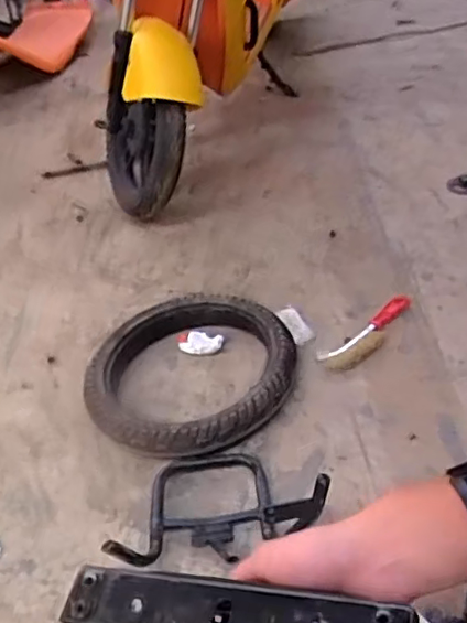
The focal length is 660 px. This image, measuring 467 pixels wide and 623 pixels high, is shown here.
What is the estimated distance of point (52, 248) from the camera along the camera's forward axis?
1.59 meters

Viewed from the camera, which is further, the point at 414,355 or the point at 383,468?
the point at 414,355

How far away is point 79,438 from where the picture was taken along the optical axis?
112.2cm

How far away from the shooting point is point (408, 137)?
174.6cm

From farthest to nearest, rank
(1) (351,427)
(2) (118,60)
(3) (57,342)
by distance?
(2) (118,60) → (3) (57,342) → (1) (351,427)

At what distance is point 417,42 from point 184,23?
1033mm

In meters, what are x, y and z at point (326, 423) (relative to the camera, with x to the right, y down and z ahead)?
(0.153, 0.185, 1.059)

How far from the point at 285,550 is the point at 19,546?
725mm

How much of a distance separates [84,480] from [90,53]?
5.863 ft

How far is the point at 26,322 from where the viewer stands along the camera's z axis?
4.520 feet

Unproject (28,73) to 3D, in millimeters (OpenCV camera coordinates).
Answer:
(-711, -828, 2548)

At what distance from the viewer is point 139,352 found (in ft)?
4.07

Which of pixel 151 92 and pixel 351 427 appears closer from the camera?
pixel 351 427

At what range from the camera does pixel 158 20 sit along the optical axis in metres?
1.49

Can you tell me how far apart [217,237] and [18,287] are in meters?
0.45

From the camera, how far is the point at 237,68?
5.368 ft

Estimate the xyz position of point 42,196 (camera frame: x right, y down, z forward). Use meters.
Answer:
(-0.473, -0.281, 1.779)

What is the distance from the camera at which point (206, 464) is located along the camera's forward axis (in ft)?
3.36

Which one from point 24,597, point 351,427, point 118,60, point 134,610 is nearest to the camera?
point 134,610

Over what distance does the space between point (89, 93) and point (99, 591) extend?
216.8cm

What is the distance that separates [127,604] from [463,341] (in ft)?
2.98

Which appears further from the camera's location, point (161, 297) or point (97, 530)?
point (161, 297)

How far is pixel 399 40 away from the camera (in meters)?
2.26
